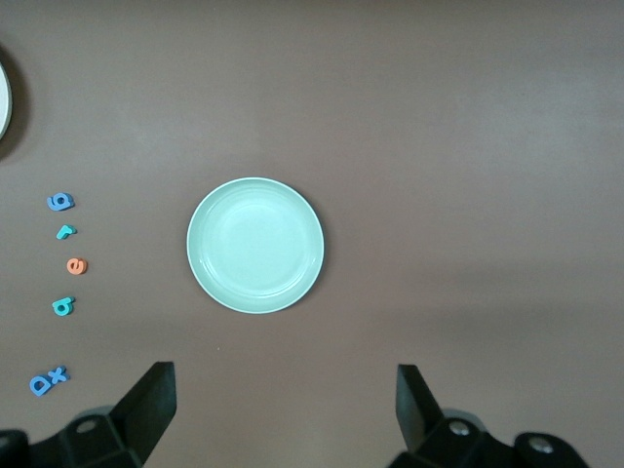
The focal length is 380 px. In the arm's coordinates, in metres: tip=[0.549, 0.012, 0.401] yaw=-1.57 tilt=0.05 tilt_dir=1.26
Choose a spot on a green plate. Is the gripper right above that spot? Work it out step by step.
Green plate: at (254, 239)
Going straight down, the gripper lands at: (316, 249)
Error right in the picture ~ -0.091 m
Error up in the picture ~ 0.014 m
Picture right, in the arm's axes = (cos(yaw), sin(yaw)) = (cos(-1.57), sin(-1.57)) = (0.001, -1.000)
Picture up, in the arm's axes = (-sin(yaw), cos(yaw)) = (1.000, 0.001)
Move = error right * picture right + error up * picture up = -0.091 * (0.001, -1.000) + 0.014 * (1.000, 0.001) = (0.014, 0.091) m
Target = tip + move = (0.549, 0.012) + (0.014, 0.091) = (0.563, 0.103) m
Distance to move = sqrt(0.014**2 + 0.091**2) = 0.092 m
Lined up (within 0.02 m)? 0.092 >= 0.02, so no
